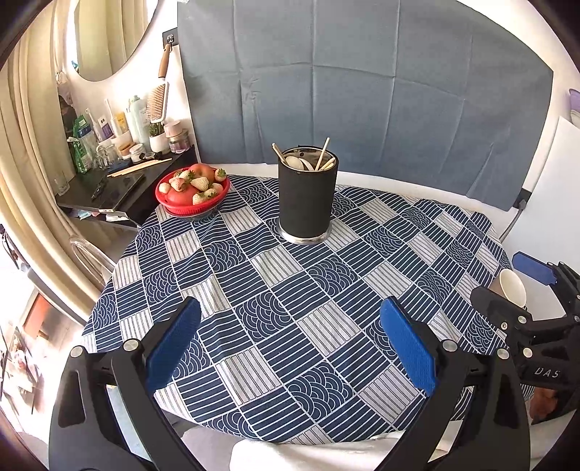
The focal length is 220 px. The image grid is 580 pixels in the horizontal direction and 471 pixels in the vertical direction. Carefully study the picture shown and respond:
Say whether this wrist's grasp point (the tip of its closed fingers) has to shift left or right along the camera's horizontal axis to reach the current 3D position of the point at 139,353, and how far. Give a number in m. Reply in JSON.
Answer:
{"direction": "left", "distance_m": 0.055}

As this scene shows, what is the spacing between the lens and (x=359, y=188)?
58.1 cm

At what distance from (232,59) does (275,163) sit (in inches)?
13.59

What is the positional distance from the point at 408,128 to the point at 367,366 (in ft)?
1.84

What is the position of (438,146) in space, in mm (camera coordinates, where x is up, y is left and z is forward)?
(252, -421, 491)

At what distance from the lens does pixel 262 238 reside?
450 millimetres

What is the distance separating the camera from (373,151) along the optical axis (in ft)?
1.84

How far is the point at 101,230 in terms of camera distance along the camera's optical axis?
83.0cm

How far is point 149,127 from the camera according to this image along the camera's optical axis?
0.57 metres

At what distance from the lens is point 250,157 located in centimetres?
65.9

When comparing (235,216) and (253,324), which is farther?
(235,216)

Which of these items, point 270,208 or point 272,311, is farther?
point 270,208

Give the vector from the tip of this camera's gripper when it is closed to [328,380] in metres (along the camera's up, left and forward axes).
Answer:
(-0.172, -0.057, 0.135)

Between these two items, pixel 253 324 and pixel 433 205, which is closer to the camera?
pixel 253 324

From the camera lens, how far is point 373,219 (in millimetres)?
499

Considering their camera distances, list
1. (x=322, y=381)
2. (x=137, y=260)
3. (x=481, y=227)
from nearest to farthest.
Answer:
(x=322, y=381)
(x=137, y=260)
(x=481, y=227)

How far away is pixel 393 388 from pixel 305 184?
1.156 feet

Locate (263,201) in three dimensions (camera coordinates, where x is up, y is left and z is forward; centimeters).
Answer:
(8.2, 6.3, 54.0)

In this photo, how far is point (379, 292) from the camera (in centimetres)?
36.6

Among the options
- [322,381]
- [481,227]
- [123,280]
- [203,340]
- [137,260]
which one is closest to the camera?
[322,381]

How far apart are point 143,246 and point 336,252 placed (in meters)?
0.43

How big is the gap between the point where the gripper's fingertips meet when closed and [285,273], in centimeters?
26.7

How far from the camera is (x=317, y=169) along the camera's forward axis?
0.40 metres

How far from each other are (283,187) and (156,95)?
466mm

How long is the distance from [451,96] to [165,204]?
74.6cm

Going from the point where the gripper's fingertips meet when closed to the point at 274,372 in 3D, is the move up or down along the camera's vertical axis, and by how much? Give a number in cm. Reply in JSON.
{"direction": "down", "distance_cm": 16.1}

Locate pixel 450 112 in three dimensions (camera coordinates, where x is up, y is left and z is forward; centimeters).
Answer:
(32.8, -42.8, 41.0)
